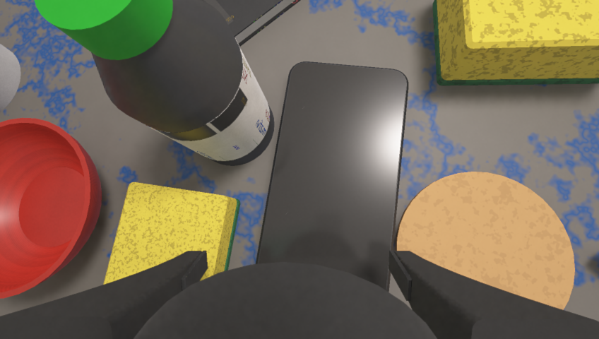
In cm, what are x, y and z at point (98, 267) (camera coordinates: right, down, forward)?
(-12.4, 6.0, 17.3)

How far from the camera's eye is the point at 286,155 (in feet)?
0.544

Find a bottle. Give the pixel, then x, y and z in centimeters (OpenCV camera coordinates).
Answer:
[173,71], at (-3.9, -3.1, 8.8)

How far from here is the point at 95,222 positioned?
0.518 feet

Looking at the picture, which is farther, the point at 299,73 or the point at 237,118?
the point at 299,73

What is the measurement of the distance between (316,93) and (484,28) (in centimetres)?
8.8

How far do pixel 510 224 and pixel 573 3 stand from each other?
0.110 m

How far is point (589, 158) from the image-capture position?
0.156 m

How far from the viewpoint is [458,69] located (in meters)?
0.153

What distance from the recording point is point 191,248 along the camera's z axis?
14.4 cm

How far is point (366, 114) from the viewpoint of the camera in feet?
0.543

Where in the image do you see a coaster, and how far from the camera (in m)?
(491, 235), 0.151 m

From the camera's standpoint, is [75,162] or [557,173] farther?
[75,162]

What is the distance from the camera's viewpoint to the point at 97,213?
0.519ft

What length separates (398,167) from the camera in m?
0.158

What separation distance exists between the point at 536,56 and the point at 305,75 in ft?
0.389

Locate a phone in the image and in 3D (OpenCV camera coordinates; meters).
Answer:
(337,170), at (0.022, 0.001, 0.161)

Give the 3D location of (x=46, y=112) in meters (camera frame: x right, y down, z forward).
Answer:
(-0.178, -0.040, 0.198)

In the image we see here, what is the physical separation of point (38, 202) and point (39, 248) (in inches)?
1.15

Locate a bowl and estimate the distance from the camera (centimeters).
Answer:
[42,202], 18.1 centimeters

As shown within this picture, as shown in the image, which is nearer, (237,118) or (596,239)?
(237,118)

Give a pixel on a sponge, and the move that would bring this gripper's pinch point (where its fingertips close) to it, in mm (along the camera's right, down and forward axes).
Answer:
(172,229), offset (-66, -8, 24)
